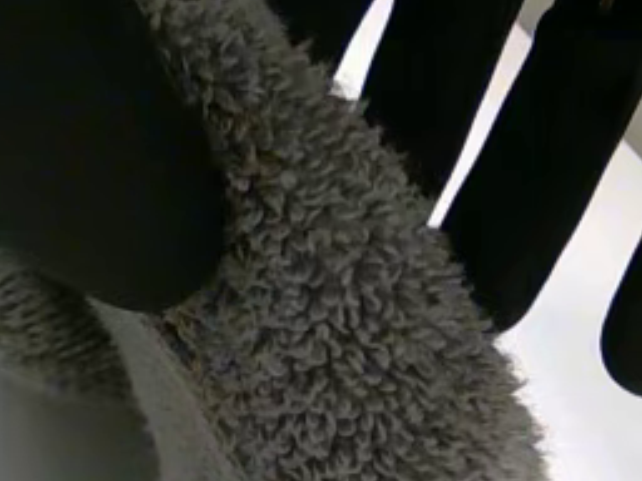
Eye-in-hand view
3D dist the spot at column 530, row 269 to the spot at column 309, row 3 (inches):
2
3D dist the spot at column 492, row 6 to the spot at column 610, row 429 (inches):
9
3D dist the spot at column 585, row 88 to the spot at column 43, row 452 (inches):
4
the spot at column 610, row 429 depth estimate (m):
0.32
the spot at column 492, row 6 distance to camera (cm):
14
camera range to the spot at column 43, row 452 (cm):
16
